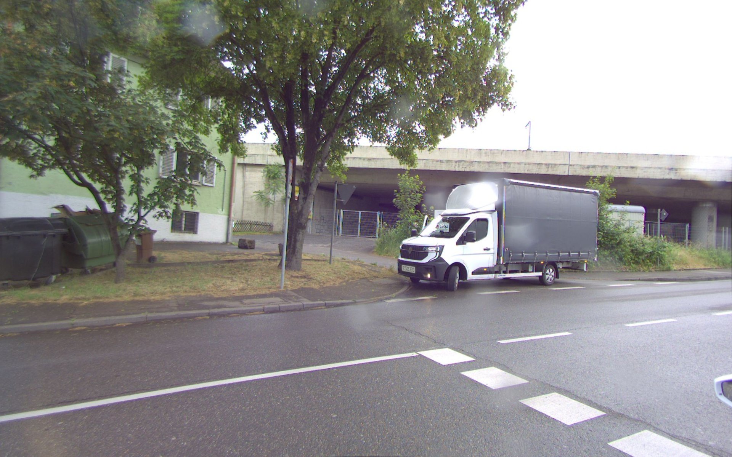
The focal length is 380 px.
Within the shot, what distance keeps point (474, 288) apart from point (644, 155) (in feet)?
83.4

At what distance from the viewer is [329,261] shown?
12.8 meters

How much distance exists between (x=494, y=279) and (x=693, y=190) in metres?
27.6

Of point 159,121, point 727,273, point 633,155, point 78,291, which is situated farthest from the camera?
point 633,155

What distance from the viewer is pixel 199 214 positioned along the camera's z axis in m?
17.2

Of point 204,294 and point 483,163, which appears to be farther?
point 483,163

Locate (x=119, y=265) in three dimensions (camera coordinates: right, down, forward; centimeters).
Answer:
(-587, 77, 885)

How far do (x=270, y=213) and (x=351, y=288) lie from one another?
23932 millimetres

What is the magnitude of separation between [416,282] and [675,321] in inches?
240

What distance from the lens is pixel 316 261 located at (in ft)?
40.9

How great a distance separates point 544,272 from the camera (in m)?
12.7

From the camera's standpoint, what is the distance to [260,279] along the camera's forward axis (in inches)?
386

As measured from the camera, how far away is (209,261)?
1118 centimetres

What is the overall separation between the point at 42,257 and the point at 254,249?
720cm

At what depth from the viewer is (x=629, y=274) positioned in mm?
15431

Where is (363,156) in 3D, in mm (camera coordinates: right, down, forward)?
(-420, -5894, 30861)

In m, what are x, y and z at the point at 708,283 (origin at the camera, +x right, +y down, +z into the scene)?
(12.21, 1.79, 13.50)

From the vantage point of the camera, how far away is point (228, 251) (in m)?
13.7

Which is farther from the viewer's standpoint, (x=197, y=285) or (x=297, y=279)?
(x=297, y=279)

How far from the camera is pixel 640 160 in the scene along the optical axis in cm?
2792

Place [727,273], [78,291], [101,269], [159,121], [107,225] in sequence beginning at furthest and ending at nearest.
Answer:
1. [727,273]
2. [101,269]
3. [107,225]
4. [78,291]
5. [159,121]

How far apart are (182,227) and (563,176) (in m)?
28.4

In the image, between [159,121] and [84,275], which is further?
[84,275]
